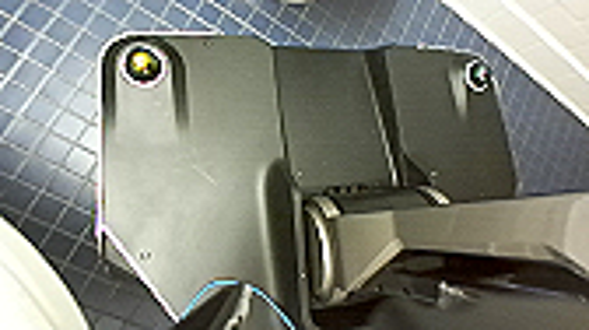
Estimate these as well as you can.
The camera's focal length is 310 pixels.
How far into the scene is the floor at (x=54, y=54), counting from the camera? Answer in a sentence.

The distance from the camera to the floor at (x=54, y=54) is 62.3 centimeters.

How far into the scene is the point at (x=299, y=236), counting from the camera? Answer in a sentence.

The distance from the camera to the point at (x=299, y=236) is 37.3 centimeters.

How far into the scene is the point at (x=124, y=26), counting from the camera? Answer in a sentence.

The distance from the camera to the point at (x=124, y=26) is 66.3 centimeters.

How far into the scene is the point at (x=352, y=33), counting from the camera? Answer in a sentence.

The distance from the camera to the point at (x=352, y=33) is 82.4 centimeters.

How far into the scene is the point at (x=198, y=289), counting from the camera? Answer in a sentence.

The distance from the camera to the point at (x=198, y=289) is 36.7 centimeters.

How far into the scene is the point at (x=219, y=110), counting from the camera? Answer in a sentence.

The distance from the camera to the point at (x=219, y=110) is 42.0 centimeters.

